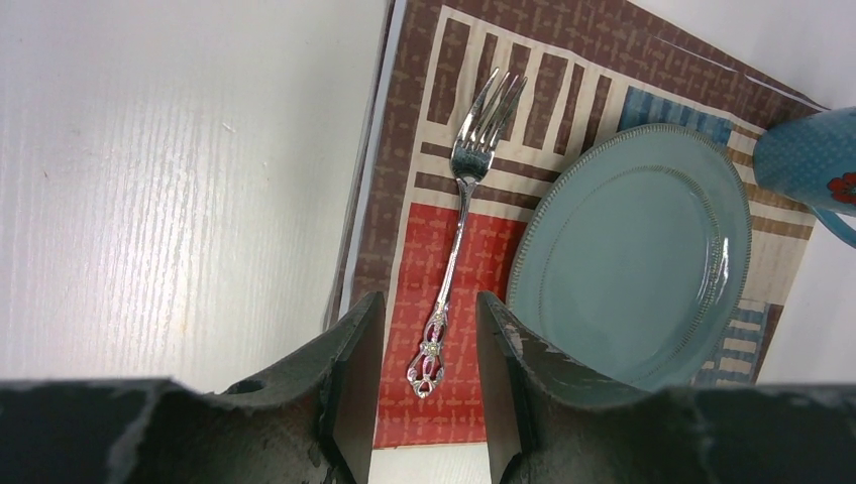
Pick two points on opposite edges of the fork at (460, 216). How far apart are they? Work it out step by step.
True size ≈ 18.9 cm
Opposite edges: (412, 387), (497, 85)
Size in the image = √((497 - 412)² + (387 - 85)²) = 314 px
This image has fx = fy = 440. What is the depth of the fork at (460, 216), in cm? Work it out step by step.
Distance from the camera = focal length × true size / size in the image = 440 × 18.9 / 314 = 26.5 cm
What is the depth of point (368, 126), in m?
0.235
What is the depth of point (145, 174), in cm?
20.3
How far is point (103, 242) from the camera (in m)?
0.203
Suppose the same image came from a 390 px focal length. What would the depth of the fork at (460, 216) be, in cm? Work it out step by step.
Distance from the camera = focal length × true size / size in the image = 390 × 18.9 / 314 = 23.5 cm
